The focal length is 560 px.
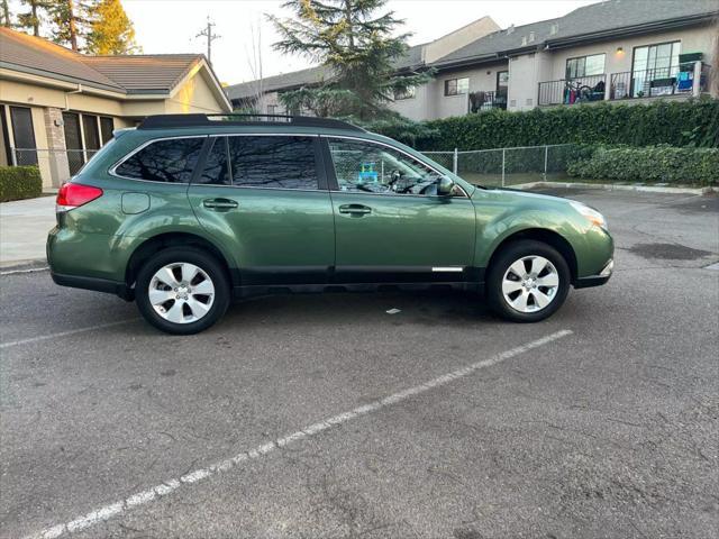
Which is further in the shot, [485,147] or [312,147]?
[485,147]

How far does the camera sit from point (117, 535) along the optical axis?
7.82 feet

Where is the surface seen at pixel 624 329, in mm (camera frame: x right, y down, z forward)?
(2359, 536, 4984)

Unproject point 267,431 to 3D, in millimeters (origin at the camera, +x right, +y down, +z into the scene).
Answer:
(-532, 943, 3246)

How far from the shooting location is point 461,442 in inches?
122

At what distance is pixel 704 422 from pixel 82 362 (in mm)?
4320

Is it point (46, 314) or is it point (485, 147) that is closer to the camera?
point (46, 314)

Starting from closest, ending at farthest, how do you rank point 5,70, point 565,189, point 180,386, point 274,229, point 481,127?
point 180,386 → point 274,229 → point 5,70 → point 565,189 → point 481,127

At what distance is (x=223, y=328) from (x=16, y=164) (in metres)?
14.8

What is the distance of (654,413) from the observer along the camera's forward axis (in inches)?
134

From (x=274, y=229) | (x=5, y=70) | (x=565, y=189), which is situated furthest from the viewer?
(x=565, y=189)

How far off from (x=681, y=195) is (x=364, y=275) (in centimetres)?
1338

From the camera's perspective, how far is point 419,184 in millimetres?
5098

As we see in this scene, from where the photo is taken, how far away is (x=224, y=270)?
4887mm

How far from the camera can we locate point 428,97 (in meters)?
29.8

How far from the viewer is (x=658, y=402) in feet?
11.7

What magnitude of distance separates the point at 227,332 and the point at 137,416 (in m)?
1.59

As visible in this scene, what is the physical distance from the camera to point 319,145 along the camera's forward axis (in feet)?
16.4

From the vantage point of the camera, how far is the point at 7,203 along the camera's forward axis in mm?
13953

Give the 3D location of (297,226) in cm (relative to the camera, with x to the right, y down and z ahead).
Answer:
(-54, -37, 481)

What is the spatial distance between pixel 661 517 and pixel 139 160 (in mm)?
4456

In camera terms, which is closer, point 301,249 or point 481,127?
point 301,249

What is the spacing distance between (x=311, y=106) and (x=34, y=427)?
20604 mm
